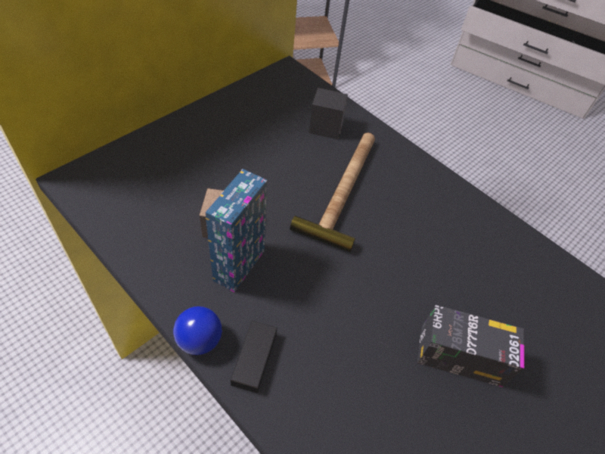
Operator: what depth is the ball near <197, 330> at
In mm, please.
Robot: Roughly 677mm.
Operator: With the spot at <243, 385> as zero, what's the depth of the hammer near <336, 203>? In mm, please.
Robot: Around 199mm, I think.
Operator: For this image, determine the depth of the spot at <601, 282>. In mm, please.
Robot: 859mm, roughly.
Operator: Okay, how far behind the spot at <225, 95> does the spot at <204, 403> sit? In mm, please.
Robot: Approximately 398mm.
